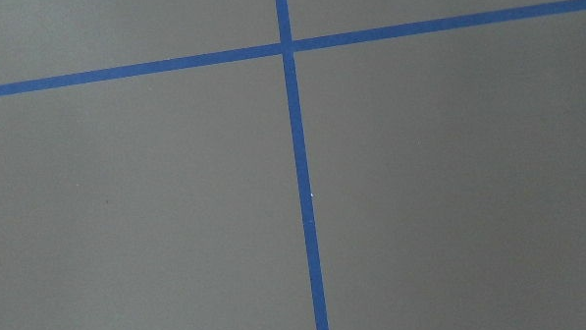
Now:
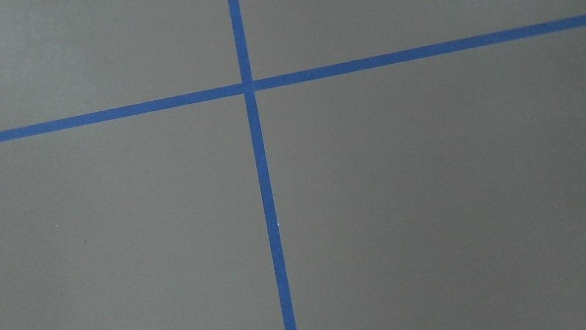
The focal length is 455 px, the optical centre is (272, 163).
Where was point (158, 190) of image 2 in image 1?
[186, 152]
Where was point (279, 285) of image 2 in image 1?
[309, 258]
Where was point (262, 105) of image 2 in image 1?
[300, 67]
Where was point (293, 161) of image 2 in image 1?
[332, 129]
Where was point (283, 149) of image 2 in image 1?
[321, 116]
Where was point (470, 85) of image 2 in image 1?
[524, 59]
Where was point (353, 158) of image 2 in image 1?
[396, 129]
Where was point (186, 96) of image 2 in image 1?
[220, 54]
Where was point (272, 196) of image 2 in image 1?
[307, 165]
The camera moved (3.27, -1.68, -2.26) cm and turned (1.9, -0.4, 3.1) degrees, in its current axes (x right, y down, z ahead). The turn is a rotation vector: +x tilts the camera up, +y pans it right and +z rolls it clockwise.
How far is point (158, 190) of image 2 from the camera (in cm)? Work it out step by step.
Match in image 1: (186, 152)
Lens distortion: small
Without the rotation = (186, 152) rotated by (-1.9, 0.4, -3.1) degrees = (189, 172)
Shift in x = 189 - 158 = 31 px
Pixels from centre = 189 - 272 = -83 px
Depth = (focal length * move right - pixels from centre * move ahead) / shift = (455 * 3.27 - (-83) * (-2.26)) / 31 = (1487.85 - 187.58) / 31 = 1300.27 / 31 = 41.9 cm
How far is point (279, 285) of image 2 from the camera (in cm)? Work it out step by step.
Match in image 1: (309, 258)
Lens distortion: small
Without the rotation = (309, 258) rotated by (-1.9, 0.4, -3.1) degrees = (318, 272)
Shift in x = 318 - 279 = 39 px
Pixels from centre = 318 - 272 = 46 px
Depth = (focal length * move right - pixels from centre * move ahead) / shift = (455 * 3.27 - 46 * (-2.26)) / 39 = (1487.85 - (-103.96)) / 39 = 1591.81 / 39 = 40.8 cm
